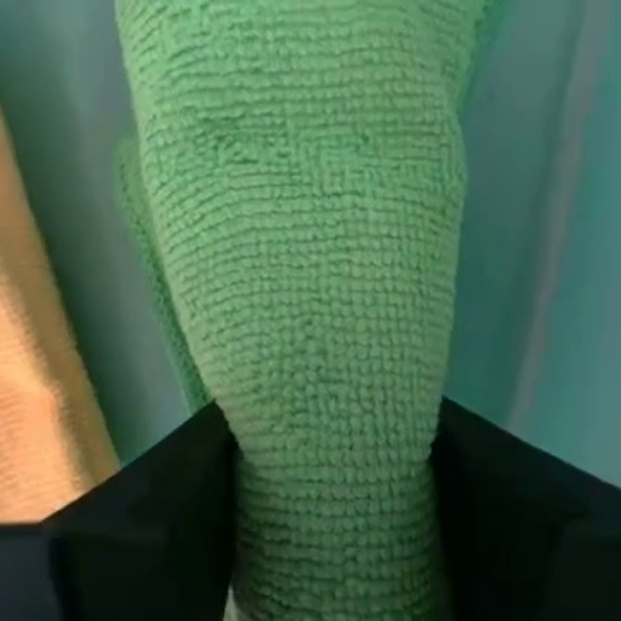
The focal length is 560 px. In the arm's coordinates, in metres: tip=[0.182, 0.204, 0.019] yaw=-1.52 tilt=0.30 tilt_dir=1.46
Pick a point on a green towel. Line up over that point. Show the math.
Green towel: pixel (292, 161)
Where the gripper would land: (320, 414)
Gap right in the image ≈ -0.002 m
Gap up in the image ≈ 0.048 m
Image right, in the arm's axes = (cos(yaw), sin(yaw)) = (cos(-1.52), sin(-1.52)) = (0.051, -0.999)
Image up, in the arm's axes = (-sin(yaw), cos(yaw)) = (0.999, 0.051)
Move = gap right × image right + gap up × image up = -0.002 × (0.051, -0.999) + 0.048 × (0.999, 0.051) = (0.048, 0.004) m
Goal = tip + move = (0.182, 0.204) + (0.048, 0.004) = (0.230, 0.208) m
Length of the move = √(0.048² + 0.004²) = 0.048 m
Lined up to begin with (within 0.02 m)? 0.048 ≥ 0.02, so no
